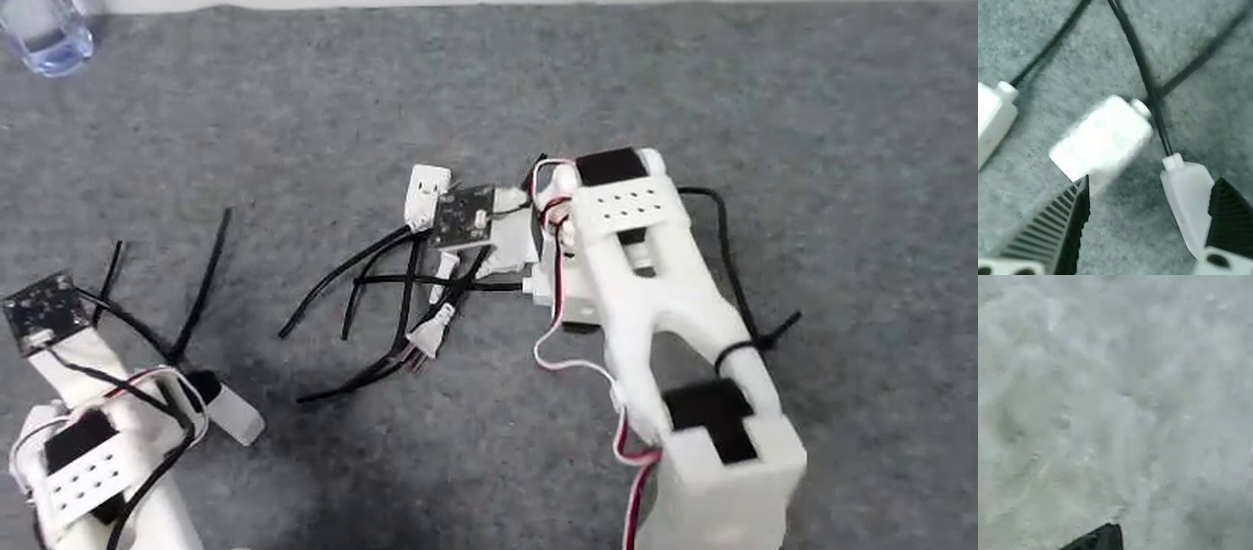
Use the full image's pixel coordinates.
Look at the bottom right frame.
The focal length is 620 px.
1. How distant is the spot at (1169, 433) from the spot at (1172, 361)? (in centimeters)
Just about 1.8 centimeters.
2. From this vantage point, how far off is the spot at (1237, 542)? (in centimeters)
It's roughly 15.5 centimeters from the lens.
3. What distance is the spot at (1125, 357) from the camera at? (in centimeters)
Roughly 14.0 centimeters from the viewpoint.
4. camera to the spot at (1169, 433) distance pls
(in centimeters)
About 14.6 centimeters from the camera.
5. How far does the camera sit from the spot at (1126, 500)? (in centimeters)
Somewhere near 15.4 centimeters.
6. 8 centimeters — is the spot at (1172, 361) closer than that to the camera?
No.
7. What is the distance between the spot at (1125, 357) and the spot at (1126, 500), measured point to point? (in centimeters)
My estimate is 3.7 centimeters.
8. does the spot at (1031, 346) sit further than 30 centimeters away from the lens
No.
